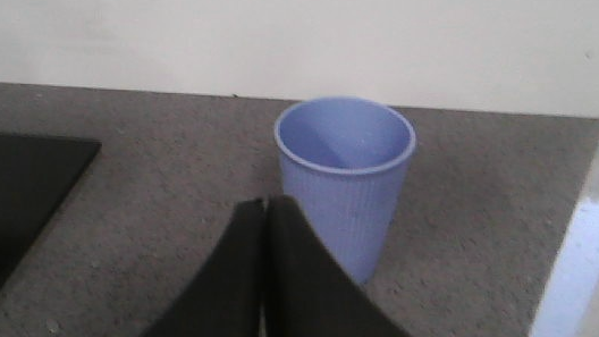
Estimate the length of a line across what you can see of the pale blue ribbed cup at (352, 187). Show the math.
True size ~ 7.1 cm
Edge pixels: (280, 164), (396, 202)
Size in the image = sqrt((396 - 280)**2 + (202 - 164)**2) = 122 px
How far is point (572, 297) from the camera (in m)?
0.353
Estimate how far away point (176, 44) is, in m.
0.568
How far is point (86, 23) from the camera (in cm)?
56.6
